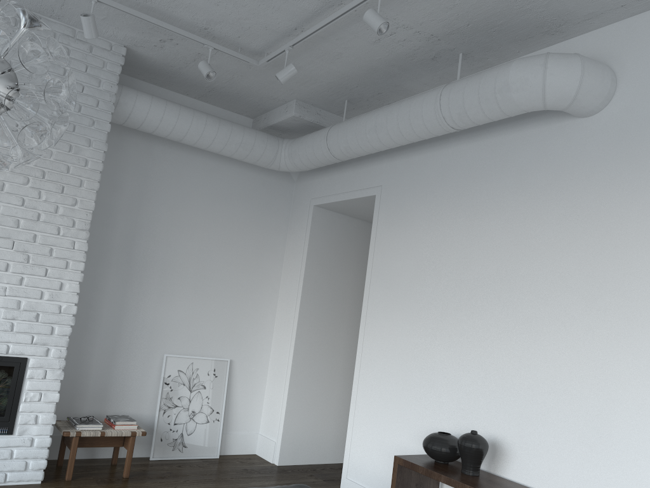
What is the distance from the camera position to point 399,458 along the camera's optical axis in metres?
3.34

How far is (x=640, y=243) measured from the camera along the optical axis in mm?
2838

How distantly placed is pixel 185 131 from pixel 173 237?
0.97m

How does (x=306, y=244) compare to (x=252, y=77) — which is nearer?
(x=252, y=77)

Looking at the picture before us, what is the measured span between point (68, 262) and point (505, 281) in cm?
300

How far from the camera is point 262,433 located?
215 inches

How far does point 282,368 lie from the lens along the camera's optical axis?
17.6 ft

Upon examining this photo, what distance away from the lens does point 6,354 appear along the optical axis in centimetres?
379

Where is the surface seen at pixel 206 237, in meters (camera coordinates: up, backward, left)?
(0.06, -5.25, 1.10)

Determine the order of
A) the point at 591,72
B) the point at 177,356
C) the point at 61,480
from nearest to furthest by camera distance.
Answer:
1. the point at 591,72
2. the point at 61,480
3. the point at 177,356

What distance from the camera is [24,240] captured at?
386 cm

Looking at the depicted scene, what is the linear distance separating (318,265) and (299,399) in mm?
1278

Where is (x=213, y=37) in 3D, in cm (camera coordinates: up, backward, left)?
(146, -399, 79)

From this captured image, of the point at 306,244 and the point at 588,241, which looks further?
the point at 306,244

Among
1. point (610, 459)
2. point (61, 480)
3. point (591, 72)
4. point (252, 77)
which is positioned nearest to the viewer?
point (610, 459)

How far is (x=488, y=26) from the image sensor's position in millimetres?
3387

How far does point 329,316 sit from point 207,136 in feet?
6.78

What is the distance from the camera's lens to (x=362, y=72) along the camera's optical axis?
4.22 meters

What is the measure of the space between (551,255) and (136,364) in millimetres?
3478

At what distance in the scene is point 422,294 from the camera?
4029 millimetres

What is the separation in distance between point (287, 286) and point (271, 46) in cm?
241

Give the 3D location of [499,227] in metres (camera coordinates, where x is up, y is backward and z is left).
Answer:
(0.10, -3.58, -1.11)

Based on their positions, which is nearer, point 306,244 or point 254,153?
point 254,153
